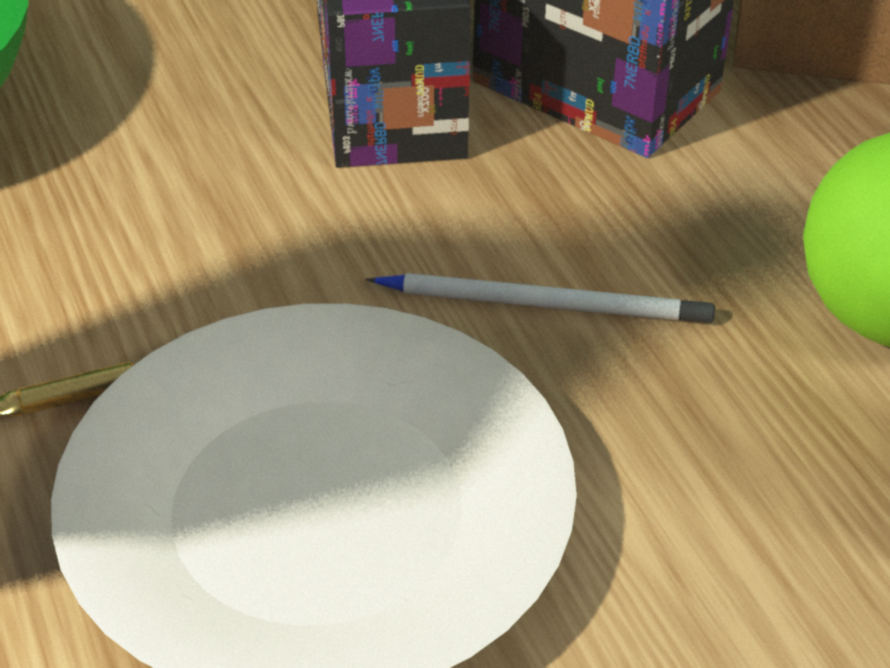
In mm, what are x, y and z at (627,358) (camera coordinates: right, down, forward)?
(69, 9, 618)

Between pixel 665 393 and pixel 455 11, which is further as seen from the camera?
pixel 455 11

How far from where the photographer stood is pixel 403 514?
21.93 inches

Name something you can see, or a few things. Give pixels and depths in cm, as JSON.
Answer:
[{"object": "box", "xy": [396, 79], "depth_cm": 67.2}]

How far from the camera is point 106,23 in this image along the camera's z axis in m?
0.781

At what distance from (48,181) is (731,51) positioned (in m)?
0.319

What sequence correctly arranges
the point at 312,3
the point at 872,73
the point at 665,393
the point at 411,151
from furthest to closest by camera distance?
the point at 312,3 > the point at 872,73 > the point at 411,151 > the point at 665,393

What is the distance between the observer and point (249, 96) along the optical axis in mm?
738

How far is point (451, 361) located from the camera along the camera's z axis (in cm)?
59.6

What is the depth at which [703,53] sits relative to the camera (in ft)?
2.316

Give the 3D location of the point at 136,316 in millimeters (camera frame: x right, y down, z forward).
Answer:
(-120, -7, 633)

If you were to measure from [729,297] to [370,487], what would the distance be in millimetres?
172

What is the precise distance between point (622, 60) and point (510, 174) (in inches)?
2.65

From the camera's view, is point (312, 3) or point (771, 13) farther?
point (312, 3)

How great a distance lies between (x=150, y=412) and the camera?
579 millimetres

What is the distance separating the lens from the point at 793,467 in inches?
22.79

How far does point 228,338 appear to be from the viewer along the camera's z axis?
0.602 metres

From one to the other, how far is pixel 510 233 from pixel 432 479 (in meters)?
0.141
